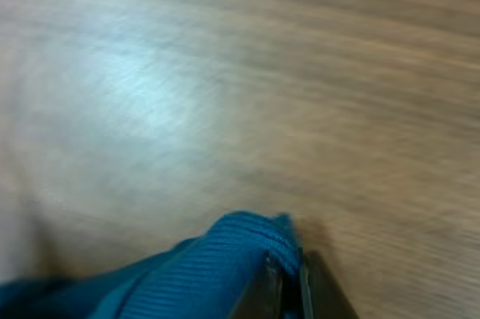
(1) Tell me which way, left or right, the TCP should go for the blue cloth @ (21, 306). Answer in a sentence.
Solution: To center on the blue cloth @ (21, 306), the arm must translate left.
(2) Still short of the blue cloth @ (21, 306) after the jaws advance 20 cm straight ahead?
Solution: no
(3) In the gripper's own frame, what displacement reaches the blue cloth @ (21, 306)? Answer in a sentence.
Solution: In the end effector's own frame, reaching the blue cloth @ (21, 306) takes a move of 15.3 cm left, 11.2 cm down and 8.3 cm forward.
